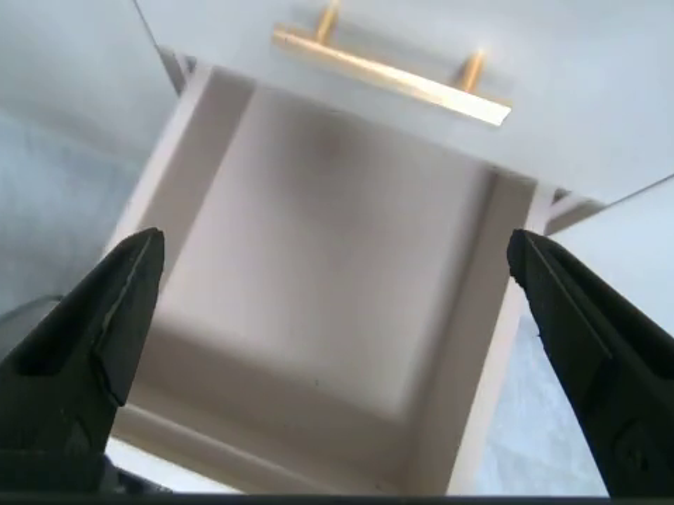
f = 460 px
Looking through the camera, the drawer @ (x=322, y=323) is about 22 inches away.
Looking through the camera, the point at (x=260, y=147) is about 23 inches away.
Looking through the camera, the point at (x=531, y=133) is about 11 inches away.
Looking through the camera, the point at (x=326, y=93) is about 12 inches away.
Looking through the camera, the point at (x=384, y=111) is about 12 inches away.
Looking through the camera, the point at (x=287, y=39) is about 10 inches away.
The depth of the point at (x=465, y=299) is 21 inches.
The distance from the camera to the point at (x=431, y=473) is 17 inches.
